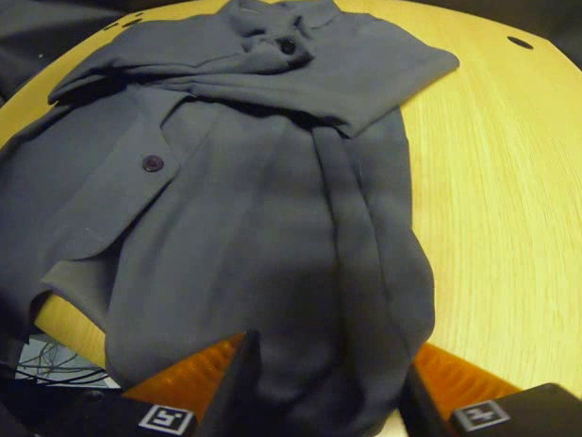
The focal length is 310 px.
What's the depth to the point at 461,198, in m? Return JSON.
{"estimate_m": 0.185}
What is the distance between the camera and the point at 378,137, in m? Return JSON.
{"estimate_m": 0.212}
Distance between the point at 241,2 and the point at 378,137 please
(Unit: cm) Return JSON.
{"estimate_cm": 45.2}
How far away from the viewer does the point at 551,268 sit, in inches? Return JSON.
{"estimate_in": 5.8}
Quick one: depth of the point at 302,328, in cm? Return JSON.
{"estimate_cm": 14.2}
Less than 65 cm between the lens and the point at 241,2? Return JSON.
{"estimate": true}
